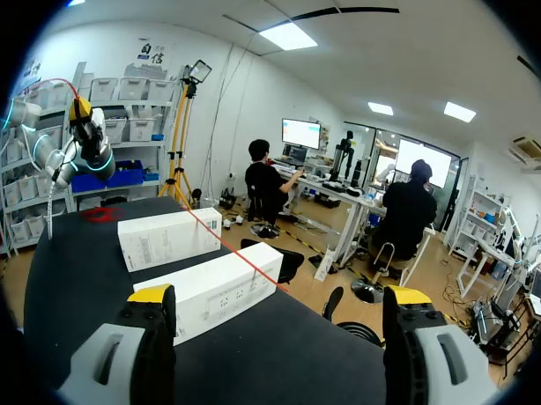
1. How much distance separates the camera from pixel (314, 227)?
It's 2.710 m away.
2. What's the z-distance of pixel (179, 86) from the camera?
The depth is 1.888 m.
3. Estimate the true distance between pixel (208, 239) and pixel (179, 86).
2.397 m or so.
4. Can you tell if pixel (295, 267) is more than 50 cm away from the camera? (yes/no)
Yes.
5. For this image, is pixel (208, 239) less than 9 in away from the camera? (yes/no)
No.
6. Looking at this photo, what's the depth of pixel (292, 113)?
Looks like 3.616 m.
